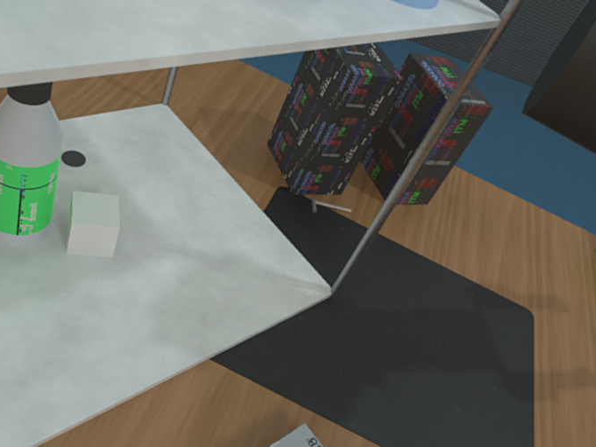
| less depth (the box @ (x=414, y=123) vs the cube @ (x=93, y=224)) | cube |
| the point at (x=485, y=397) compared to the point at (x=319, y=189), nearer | point at (x=485, y=397) |
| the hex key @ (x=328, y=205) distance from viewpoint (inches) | 28.4 |
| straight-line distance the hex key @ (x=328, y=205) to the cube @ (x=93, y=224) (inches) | 11.3 |
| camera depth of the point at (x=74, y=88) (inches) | 28.1 |
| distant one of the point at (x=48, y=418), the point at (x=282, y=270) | point at (x=282, y=270) |
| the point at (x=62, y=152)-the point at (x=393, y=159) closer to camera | point at (x=62, y=152) |
